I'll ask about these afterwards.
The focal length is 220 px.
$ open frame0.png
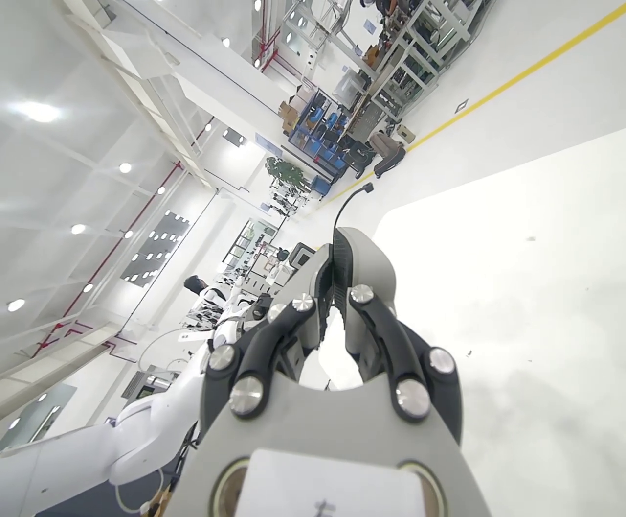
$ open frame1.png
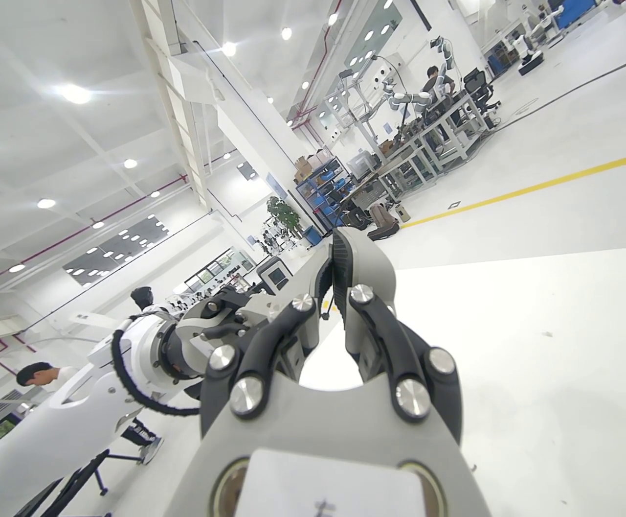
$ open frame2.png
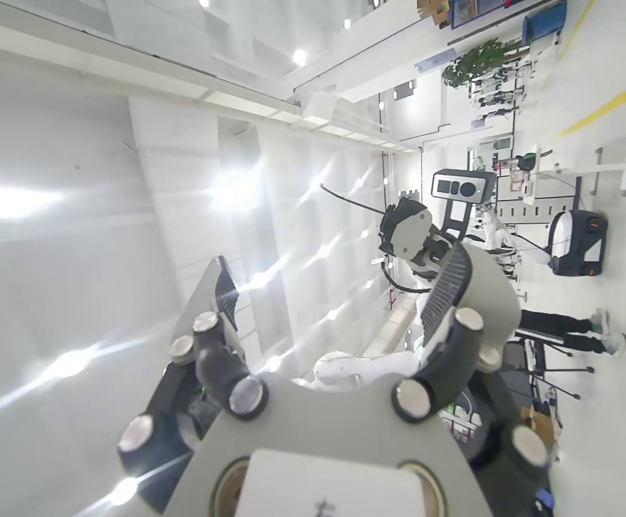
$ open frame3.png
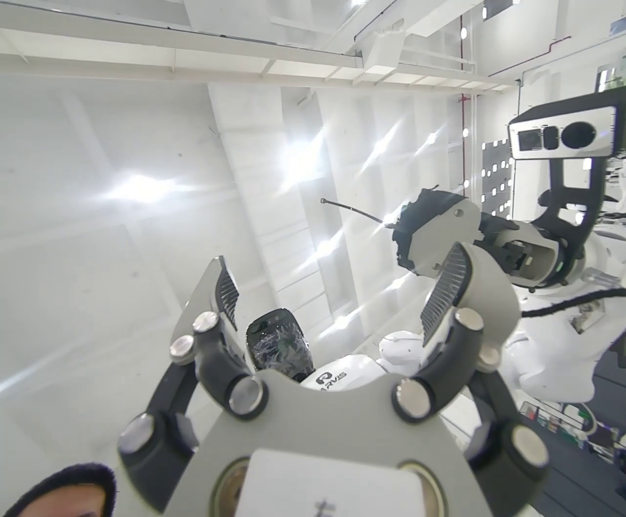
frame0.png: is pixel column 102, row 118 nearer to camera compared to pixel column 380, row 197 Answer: Nope
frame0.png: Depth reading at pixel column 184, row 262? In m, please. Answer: 6.59
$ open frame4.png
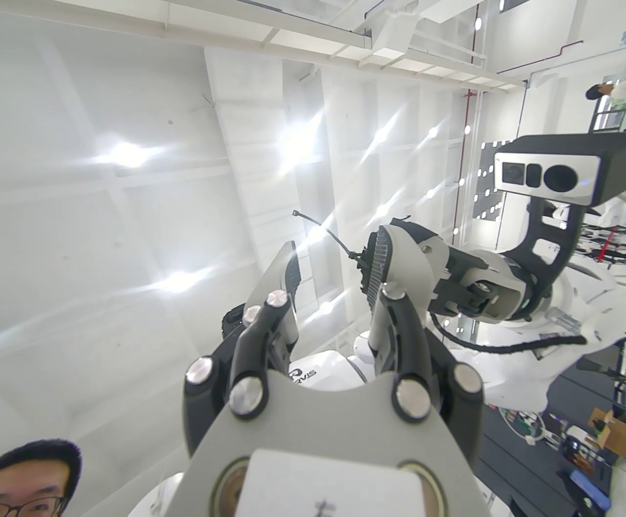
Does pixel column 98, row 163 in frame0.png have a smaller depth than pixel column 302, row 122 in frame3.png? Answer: Nope
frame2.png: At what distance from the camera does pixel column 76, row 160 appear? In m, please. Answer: 2.19
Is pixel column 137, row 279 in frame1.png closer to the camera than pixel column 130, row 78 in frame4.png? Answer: Nope
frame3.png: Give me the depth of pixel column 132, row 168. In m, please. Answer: 2.08
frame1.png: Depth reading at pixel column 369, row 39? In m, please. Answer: 5.87
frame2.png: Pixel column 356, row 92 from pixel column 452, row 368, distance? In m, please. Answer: 3.81
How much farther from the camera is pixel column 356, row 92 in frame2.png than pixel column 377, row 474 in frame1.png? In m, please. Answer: 3.10
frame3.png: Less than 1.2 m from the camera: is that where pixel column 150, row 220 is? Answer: Nope
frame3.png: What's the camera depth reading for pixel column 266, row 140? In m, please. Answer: 2.54
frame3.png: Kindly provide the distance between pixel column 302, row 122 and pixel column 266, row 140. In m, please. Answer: 0.82
